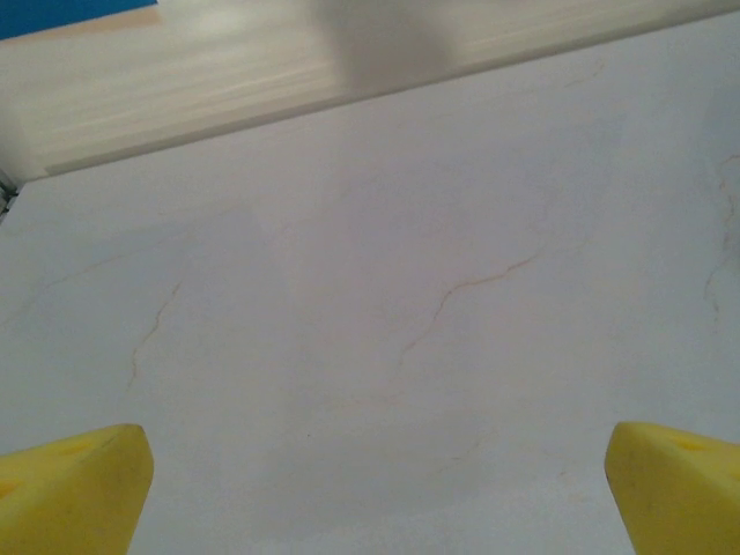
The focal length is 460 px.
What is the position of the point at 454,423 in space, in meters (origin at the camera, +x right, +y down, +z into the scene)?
(0.046, 0.080, 0.247)

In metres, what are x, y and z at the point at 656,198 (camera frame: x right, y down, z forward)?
(0.212, -0.058, 0.334)

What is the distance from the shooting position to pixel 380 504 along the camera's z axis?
8.91 inches

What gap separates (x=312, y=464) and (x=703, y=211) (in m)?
0.313

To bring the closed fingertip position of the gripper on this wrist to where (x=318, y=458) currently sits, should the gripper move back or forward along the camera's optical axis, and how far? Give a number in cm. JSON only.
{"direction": "forward", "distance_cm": 15.3}

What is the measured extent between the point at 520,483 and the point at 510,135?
1.003 ft

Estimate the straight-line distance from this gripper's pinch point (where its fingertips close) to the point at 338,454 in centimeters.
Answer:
16.6

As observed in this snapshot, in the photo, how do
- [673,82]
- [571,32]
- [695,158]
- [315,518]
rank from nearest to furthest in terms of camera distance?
[315,518] → [695,158] → [673,82] → [571,32]

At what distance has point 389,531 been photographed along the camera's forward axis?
0.218 metres

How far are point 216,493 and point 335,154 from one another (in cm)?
31.2

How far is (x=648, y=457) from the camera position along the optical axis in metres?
0.081

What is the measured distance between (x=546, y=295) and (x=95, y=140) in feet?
1.699

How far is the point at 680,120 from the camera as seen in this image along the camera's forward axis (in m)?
0.390

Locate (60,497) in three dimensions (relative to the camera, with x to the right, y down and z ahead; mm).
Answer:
(-48, 34, 70)

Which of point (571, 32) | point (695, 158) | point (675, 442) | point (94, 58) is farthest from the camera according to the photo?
point (571, 32)

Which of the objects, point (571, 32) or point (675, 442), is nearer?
point (675, 442)

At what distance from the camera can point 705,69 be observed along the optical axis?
0.436 meters

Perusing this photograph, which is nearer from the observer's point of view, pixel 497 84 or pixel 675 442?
pixel 675 442

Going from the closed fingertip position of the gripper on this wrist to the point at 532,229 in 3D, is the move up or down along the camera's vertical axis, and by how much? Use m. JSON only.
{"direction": "up", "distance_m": 0.070}

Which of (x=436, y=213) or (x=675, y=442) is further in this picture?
(x=436, y=213)

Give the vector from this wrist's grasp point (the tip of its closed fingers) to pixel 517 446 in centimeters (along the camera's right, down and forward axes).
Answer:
(7.4, 5.3, 14.0)

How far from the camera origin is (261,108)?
0.526 m

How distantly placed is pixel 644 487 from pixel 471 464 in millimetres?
161

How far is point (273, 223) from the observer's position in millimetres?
386

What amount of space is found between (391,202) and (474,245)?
8.5cm

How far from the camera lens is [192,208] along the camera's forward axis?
42.1 centimetres

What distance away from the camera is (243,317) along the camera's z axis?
322mm
